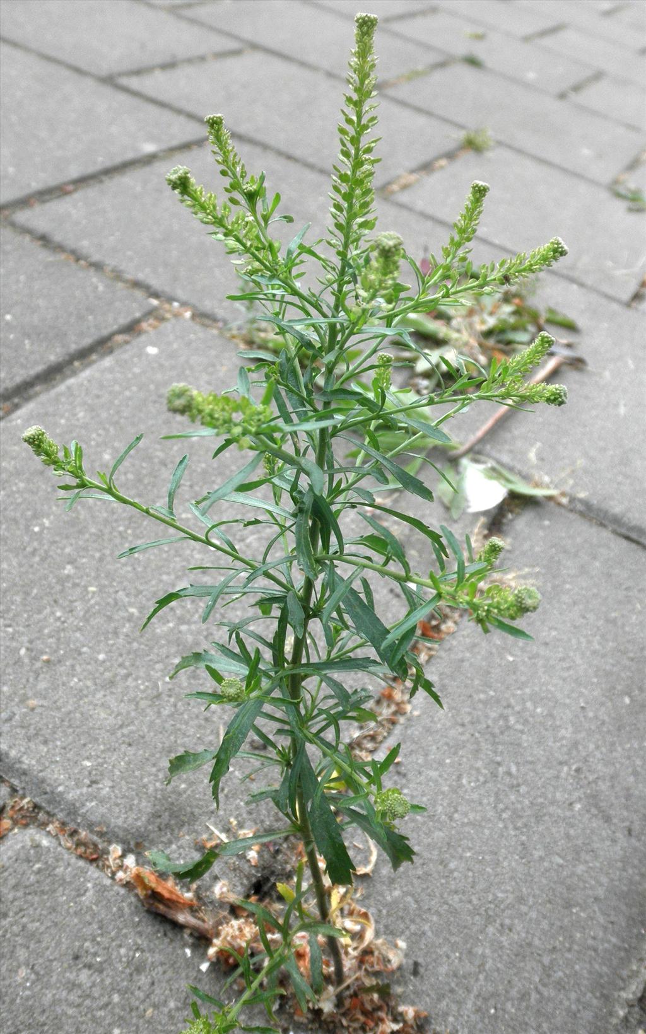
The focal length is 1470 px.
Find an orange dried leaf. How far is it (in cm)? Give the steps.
Pixel: (158, 888)
Edges: (132, 874), (193, 907)
Span in pixels = √((193 − 132)² + (907 − 874)²) = 69 px
Actual span ≈ 2.7 cm
Distance from the camera = focal length × actual span ÷ span in pixels = 1470 × 2.7 ÷ 69 = 57.5 cm
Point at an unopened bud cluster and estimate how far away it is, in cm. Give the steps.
Pixel: (219, 412)
Edges: (167, 396), (268, 422)
Span in pixels = √((268 − 167)² + (422 − 396)²) = 104 px
Actual span ≈ 3.0 cm
Distance from the camera = focal length × actual span ÷ span in pixels = 1470 × 3.0 ÷ 104 = 42.4 cm
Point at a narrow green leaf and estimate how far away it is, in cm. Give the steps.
Pixel: (233, 743)
Edges: (216, 806), (253, 698)
Span in pixels = √((253 − 216)² + (806 − 698)²) = 114 px
Actual span ≈ 3.8 cm
Distance from the camera = focal length × actual span ÷ span in pixels = 1470 × 3.8 ÷ 114 = 49.0 cm
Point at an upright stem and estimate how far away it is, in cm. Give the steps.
Pixel: (300, 792)
Edges: (321, 428), (337, 982)
Span in pixels = √((337 − 321)² + (982 − 428)²) = 554 px
Actual span ≈ 20.1 cm
Distance from the camera = focal length × actual span ÷ span in pixels = 1470 × 20.1 ÷ 554 = 53.3 cm
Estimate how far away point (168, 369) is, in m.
0.851
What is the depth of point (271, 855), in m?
0.601
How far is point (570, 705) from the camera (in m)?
0.693
